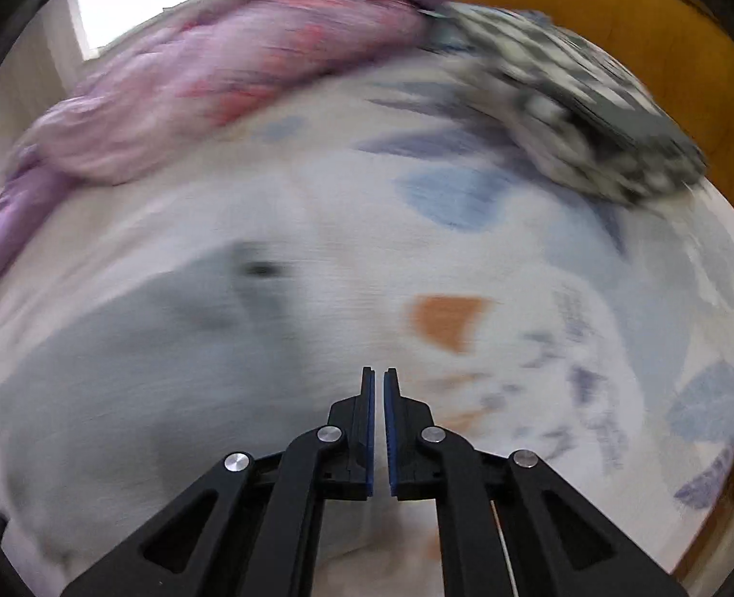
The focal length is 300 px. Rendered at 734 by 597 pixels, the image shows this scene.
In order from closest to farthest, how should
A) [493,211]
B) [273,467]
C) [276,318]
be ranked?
[273,467] < [276,318] < [493,211]

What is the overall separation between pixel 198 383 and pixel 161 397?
1.33 inches

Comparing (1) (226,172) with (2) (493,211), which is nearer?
(2) (493,211)

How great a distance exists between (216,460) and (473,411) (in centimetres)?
15.4

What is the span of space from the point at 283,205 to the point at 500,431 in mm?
242

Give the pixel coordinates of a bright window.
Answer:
(100, 24)

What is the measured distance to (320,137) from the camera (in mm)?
295

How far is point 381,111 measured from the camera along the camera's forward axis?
0.32 m

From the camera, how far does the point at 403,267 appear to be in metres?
0.20

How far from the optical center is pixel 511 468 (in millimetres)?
60

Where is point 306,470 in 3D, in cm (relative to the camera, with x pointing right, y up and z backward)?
(-1.5, -4.3, -6.2)

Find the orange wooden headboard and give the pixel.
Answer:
(685, 71)

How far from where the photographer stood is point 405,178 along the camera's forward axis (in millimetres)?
251

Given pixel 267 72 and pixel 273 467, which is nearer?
pixel 273 467

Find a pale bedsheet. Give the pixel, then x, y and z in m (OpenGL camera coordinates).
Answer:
[541, 288], at (0.131, 0.008, -0.190)

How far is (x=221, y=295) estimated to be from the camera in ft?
0.65

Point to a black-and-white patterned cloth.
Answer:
[589,119]

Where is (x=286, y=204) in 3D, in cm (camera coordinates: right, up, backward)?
(-7.2, 8.3, -24.2)

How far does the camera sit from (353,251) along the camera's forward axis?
0.698 feet

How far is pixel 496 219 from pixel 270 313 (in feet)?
0.64

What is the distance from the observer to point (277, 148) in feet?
0.95
